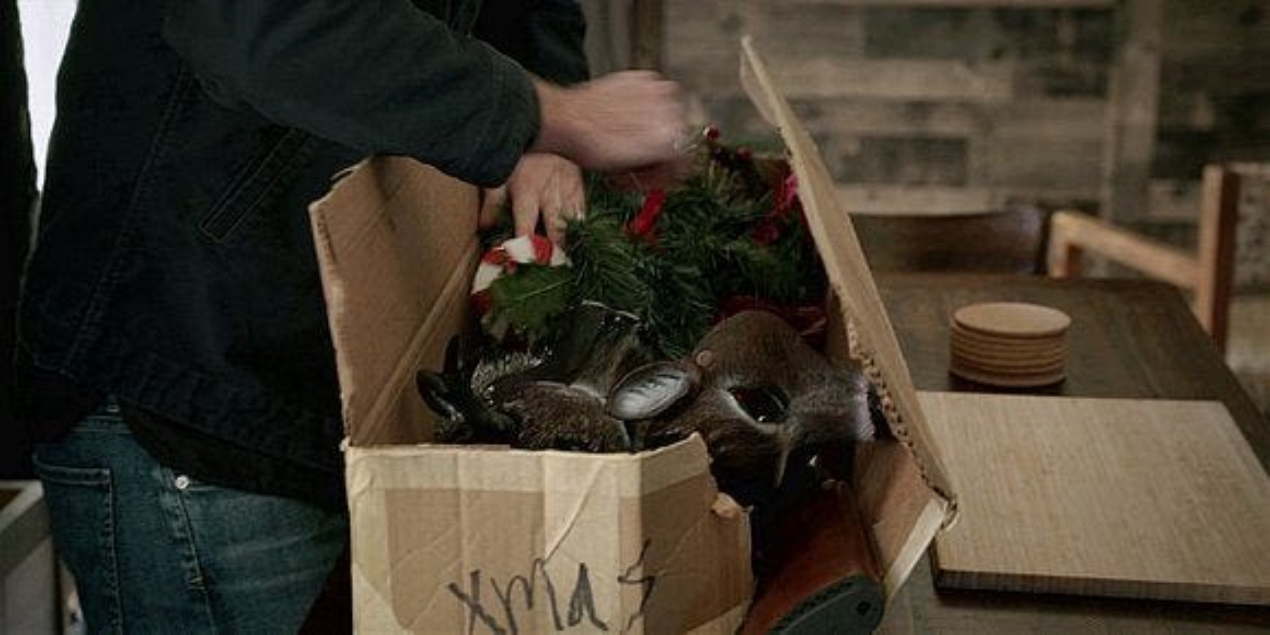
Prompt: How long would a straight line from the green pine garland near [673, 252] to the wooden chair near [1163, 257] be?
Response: approximately 6.4 ft

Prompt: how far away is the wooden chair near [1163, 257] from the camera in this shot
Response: approximately 12.5 ft

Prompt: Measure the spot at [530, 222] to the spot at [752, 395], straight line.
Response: approximately 1.5 ft

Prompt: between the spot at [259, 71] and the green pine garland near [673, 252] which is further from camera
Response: the green pine garland near [673, 252]

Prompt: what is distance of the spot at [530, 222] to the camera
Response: approximately 7.0 ft

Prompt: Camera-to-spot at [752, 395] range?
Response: approximately 5.7 ft

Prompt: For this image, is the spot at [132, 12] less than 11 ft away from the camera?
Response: yes

